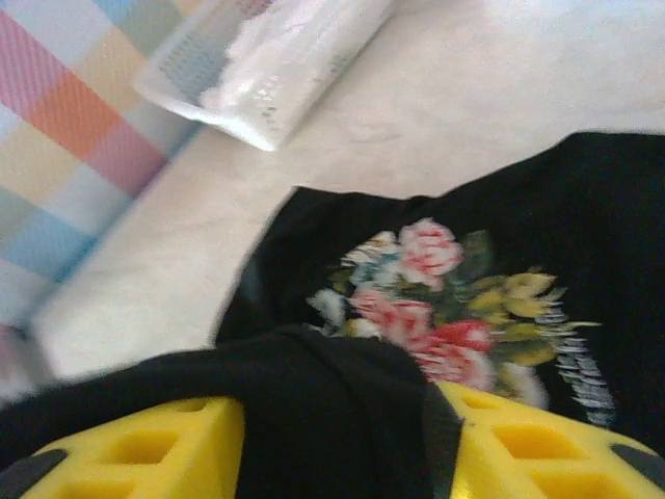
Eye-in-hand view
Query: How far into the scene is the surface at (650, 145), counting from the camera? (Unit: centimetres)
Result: Somewhere near 30.5cm.
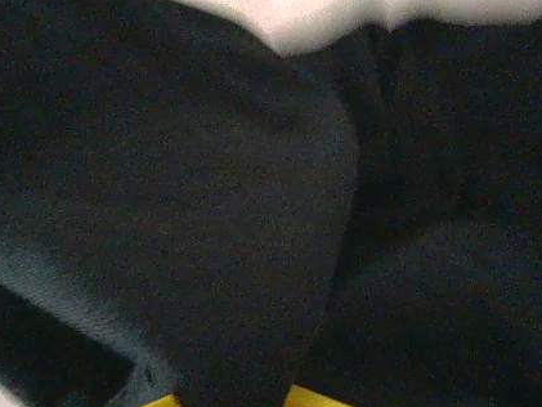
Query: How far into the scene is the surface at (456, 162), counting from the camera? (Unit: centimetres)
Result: Somewhere near 33.5cm.
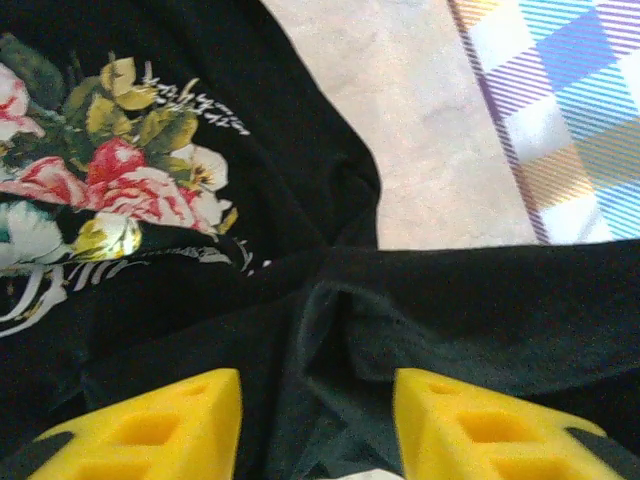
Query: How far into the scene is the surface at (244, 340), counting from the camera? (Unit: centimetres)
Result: Somewhere near 20.1cm.
